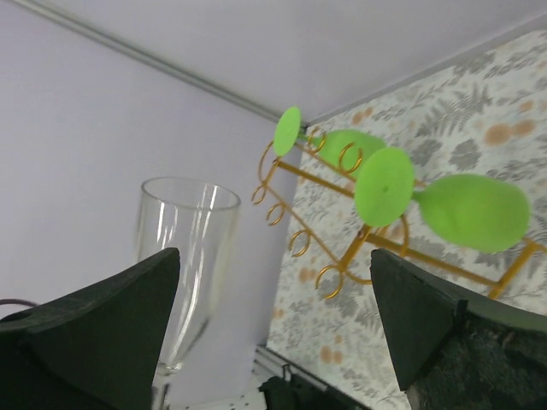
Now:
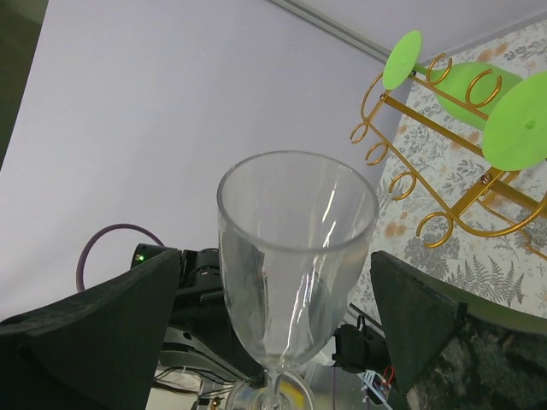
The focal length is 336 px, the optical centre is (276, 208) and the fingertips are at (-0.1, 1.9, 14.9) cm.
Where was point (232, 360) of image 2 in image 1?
out of view
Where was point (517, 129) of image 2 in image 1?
[377, 192]
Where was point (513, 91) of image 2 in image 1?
[370, 160]
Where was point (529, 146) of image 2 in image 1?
[386, 206]
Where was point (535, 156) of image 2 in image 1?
[392, 214]
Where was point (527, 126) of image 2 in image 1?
[383, 190]
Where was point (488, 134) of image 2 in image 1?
[358, 196]
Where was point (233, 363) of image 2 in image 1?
out of view
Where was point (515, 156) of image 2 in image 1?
[379, 214]
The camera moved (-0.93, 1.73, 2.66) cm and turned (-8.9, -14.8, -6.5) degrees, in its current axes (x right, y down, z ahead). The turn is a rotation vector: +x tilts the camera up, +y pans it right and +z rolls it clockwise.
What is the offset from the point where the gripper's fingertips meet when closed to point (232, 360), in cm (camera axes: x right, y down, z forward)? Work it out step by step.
In image 1: out of view, so can't triangulate
Estimated depth ≈ 27.4 cm
Right of the camera = (x − centre x) × depth / focal length = (232 − 276) × 27.4 / 336 = -3.6 cm
Down from the camera = (y − centre y) × depth / focal length = (360 − 208) × 27.4 / 336 = 12.4 cm
From the fingertips = (right, down, depth) − fingertips = (-3.6, 12.4, 27.4) − (-0.1, 1.9, 14.9) = (-3.5, 10.5, 12.5) cm
Is that point where the fingertips would close? no
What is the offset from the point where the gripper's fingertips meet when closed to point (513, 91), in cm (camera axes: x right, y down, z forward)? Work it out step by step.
In image 1: (370, 160)
Lens distortion: too large to triangulate
Estimated depth ≈ 26.1 cm
Right of the camera ≈ 18.7 cm
Down from the camera ≈ -9.2 cm
From the fingertips = (right, down, depth) − fingertips = (18.7, -9.2, 26.1) − (-0.1, 1.9, 14.9) = (18.8, -11.1, 11.2) cm
Is that point where the fingertips would close? no
